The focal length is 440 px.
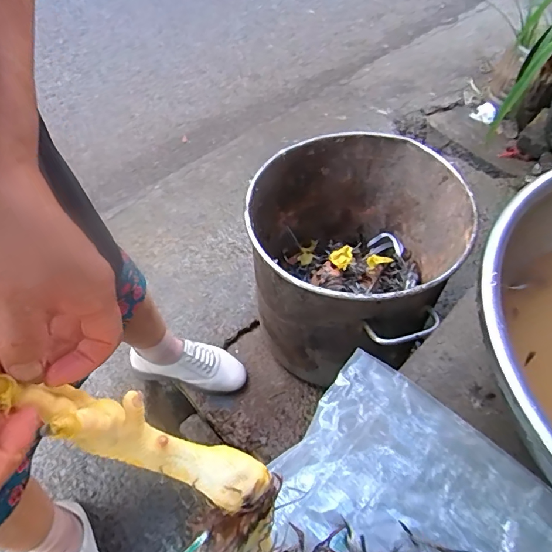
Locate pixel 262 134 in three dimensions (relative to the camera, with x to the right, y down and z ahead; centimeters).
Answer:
(-4.1, -43.7, 134.6)

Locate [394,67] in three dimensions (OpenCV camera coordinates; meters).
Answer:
(0.435, -0.764, 1.600)

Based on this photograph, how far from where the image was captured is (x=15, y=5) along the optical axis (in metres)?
0.227

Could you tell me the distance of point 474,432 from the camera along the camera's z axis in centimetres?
39.6

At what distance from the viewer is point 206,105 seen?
149.8cm

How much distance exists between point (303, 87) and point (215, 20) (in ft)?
2.721

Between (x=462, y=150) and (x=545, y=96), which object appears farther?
(x=462, y=150)

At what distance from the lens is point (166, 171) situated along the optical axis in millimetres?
1285

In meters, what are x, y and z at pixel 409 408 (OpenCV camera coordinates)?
(0.124, 0.122, 0.403)

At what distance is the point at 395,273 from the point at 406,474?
0.493 metres

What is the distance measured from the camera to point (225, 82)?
1.642m

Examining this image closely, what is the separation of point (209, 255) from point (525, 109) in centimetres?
92.9

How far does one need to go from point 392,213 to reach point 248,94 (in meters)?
0.914

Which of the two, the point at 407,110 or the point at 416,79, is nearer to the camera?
the point at 407,110

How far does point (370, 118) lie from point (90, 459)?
1166mm

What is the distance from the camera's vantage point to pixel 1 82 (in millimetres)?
218

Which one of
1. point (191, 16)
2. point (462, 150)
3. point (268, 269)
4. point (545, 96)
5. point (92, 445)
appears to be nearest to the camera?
point (92, 445)

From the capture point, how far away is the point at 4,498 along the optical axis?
497mm

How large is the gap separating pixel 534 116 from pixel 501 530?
3.690 ft

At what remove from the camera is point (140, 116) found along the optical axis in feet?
4.633

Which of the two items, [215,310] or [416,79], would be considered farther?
[416,79]

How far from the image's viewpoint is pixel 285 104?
151.6 cm

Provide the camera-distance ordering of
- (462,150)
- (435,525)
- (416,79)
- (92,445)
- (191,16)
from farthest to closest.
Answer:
(191,16) > (416,79) > (462,150) > (435,525) > (92,445)
